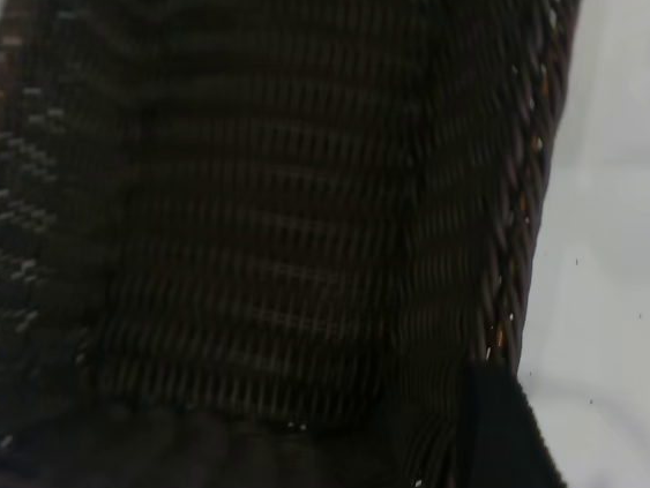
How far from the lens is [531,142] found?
0.857 ft

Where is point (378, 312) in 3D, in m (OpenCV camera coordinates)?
(0.025, 0.032, 0.335)

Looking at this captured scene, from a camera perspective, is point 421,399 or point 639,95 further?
point 639,95

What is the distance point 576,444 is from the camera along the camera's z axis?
343 mm

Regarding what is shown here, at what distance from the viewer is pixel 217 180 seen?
0.36 meters

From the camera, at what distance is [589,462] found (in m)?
0.34

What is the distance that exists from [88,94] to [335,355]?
0.17 m

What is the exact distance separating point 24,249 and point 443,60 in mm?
217

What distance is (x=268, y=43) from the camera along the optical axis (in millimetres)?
372

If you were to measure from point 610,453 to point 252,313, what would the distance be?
0.610ft

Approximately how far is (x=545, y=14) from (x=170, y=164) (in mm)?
189

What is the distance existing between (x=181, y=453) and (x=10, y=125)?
0.15m

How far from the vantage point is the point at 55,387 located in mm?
312

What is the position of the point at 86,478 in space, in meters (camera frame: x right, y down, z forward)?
(-0.085, 0.083, 0.253)

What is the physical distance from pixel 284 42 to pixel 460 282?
0.17 metres

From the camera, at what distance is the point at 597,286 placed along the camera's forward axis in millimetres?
364

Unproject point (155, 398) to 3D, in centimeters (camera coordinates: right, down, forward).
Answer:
(-7.9, 7.2, 32.9)

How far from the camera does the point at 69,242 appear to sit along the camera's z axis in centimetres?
32.7

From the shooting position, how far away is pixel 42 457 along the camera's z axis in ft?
0.86

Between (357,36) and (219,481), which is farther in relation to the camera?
(357,36)
